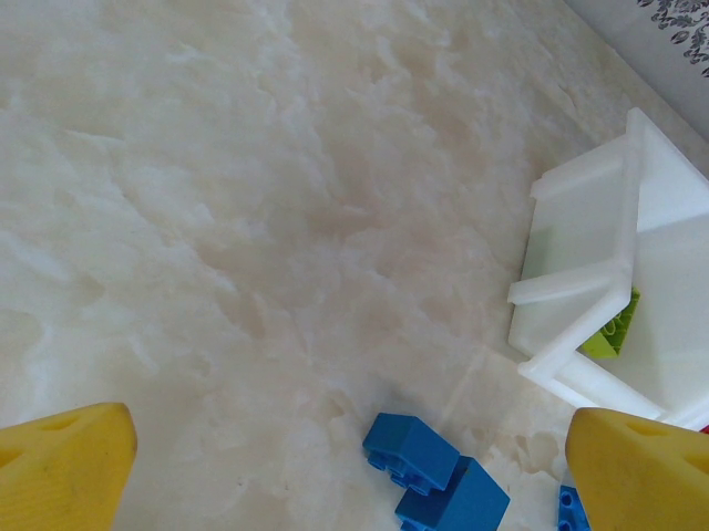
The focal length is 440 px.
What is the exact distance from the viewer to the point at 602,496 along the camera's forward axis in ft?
0.271

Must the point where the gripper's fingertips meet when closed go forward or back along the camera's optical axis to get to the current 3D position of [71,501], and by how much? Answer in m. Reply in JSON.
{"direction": "back", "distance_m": 0.019}

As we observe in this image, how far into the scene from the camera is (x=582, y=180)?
0.956 feet

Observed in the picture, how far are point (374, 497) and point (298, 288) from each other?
0.361ft

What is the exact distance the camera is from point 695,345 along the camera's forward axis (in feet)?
0.918

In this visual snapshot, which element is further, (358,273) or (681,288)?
(681,288)

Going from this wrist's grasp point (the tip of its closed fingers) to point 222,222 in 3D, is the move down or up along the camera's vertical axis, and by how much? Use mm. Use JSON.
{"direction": "up", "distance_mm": 56}

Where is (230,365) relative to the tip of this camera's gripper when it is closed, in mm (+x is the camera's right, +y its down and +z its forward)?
(-53, 9, 102)

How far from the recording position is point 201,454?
0.594ft

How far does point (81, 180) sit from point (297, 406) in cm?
13.8

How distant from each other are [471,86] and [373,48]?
8.6 centimetres

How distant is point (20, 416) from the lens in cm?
15.6

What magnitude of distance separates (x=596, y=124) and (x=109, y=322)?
17.00 inches

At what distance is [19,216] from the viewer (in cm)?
17.0

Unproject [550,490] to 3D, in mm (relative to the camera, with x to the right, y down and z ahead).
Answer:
(127, 139, 271)

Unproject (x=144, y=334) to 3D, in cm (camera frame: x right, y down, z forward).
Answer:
(-8.5, 2.7, 18.2)

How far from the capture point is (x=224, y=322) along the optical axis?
198mm

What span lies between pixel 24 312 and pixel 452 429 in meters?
0.213

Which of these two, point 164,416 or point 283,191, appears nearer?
point 164,416

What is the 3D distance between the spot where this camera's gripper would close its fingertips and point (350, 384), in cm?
13.0

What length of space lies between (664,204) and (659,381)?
0.132m

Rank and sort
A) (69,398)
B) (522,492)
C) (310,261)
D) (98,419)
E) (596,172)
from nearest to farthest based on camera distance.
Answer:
(98,419) → (69,398) → (310,261) → (522,492) → (596,172)

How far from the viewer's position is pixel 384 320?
0.241m

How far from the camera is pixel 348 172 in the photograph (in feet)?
0.827

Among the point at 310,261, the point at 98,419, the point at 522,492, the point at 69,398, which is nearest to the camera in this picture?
the point at 98,419

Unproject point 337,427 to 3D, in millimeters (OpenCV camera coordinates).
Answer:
(-5, 78, 213)

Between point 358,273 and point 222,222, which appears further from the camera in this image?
point 358,273
